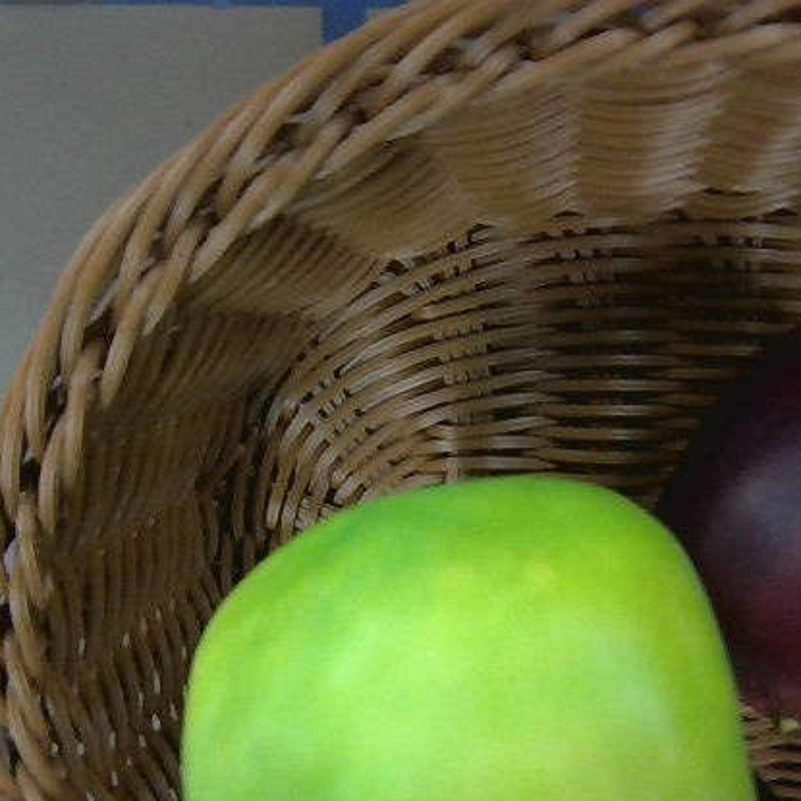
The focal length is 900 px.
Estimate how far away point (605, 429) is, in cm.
21.2
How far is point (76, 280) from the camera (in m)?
0.141
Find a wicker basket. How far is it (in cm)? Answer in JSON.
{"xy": [493, 242], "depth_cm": 20.0}
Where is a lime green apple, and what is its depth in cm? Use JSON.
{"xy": [462, 705], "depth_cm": 11.6}
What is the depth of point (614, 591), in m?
0.124
